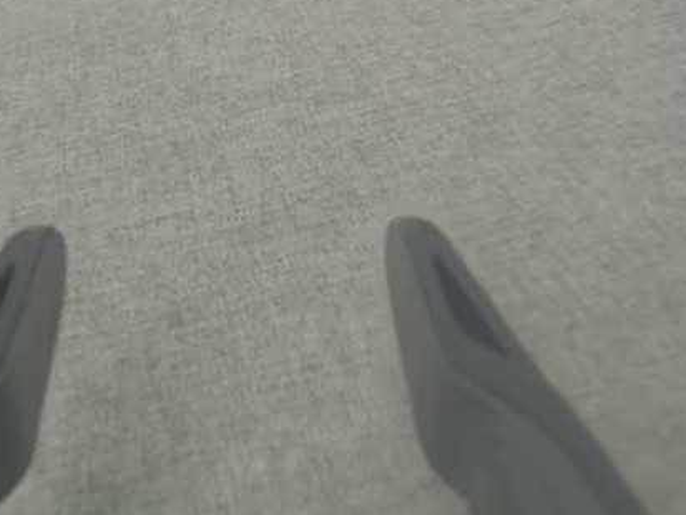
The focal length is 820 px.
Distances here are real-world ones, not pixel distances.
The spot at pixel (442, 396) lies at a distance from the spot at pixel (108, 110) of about 13 cm.
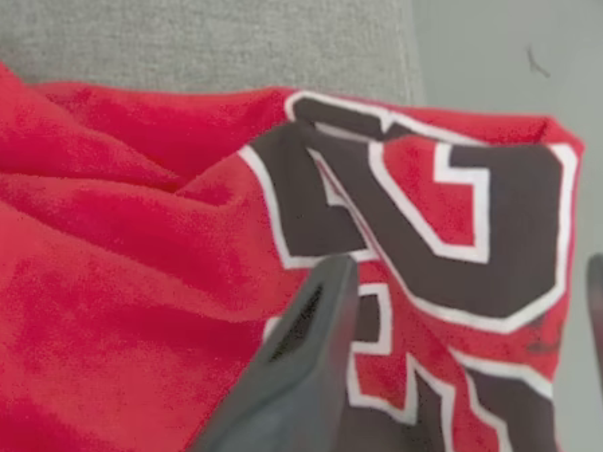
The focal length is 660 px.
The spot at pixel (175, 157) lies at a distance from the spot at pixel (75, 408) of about 6 cm.
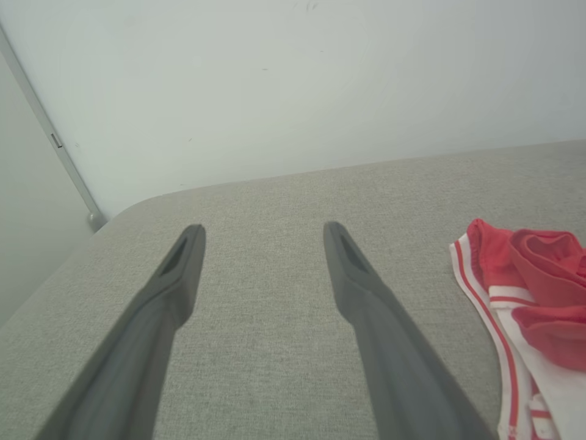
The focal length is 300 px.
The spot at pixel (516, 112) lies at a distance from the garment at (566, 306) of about 60 cm.
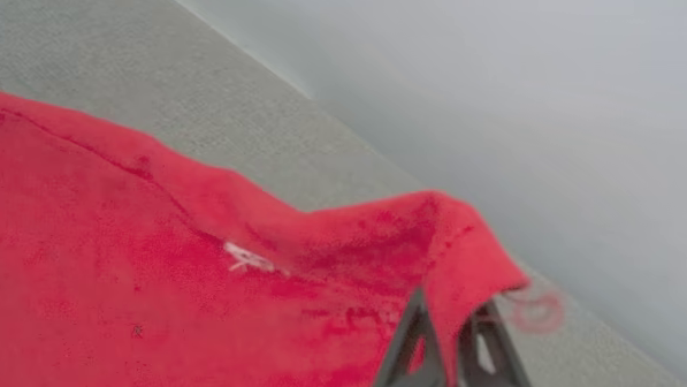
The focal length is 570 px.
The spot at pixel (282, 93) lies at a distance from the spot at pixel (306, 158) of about 7 cm.
